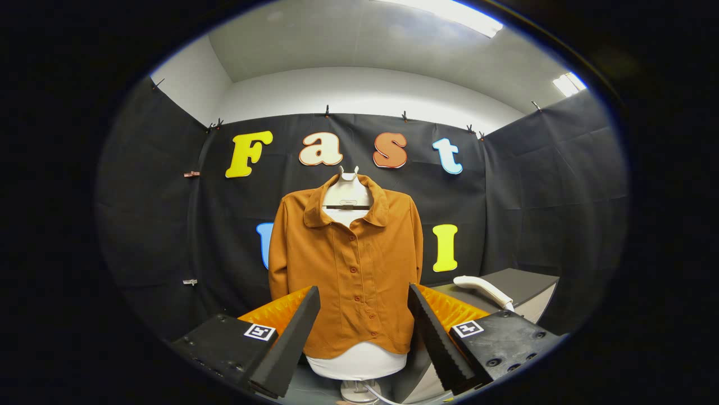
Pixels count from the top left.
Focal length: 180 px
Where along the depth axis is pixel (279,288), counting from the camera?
41.4 centimeters
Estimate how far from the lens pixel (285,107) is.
98.8 centimeters
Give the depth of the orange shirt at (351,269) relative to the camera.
46.2 centimeters
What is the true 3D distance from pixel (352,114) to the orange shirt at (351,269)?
102.7 centimeters
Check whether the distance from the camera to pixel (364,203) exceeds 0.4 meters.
yes
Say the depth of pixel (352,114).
101.1 centimeters
